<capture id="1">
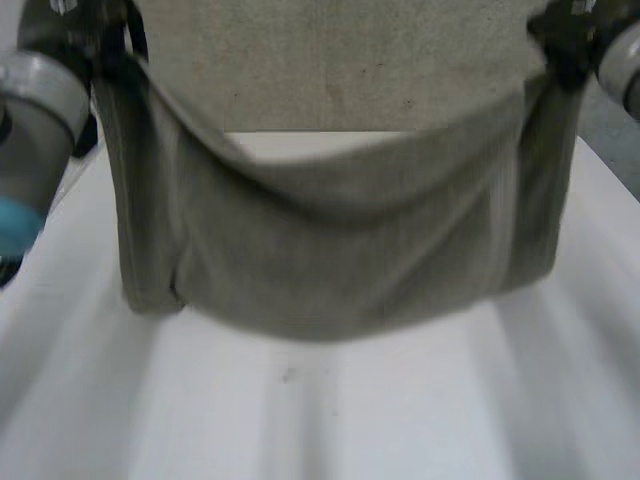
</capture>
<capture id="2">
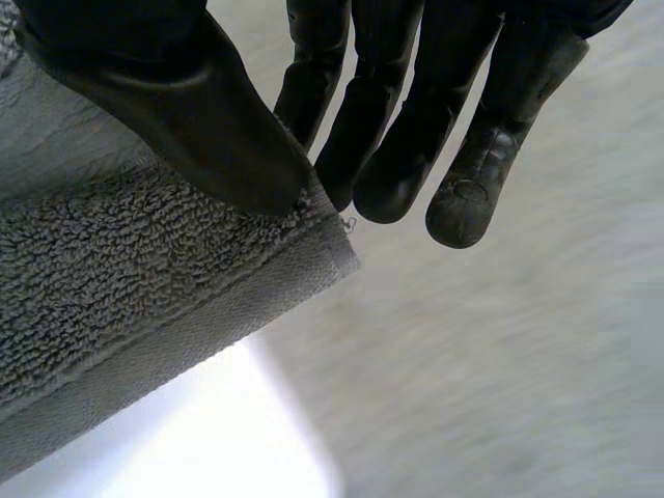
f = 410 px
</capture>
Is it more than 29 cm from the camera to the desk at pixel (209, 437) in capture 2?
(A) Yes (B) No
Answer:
(A) Yes
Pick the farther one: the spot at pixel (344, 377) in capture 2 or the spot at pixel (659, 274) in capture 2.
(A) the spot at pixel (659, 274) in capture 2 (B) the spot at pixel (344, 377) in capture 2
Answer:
(B) the spot at pixel (344, 377) in capture 2
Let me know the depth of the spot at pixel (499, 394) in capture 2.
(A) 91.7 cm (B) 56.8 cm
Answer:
(B) 56.8 cm
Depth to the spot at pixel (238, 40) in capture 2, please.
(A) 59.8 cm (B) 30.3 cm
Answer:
(A) 59.8 cm
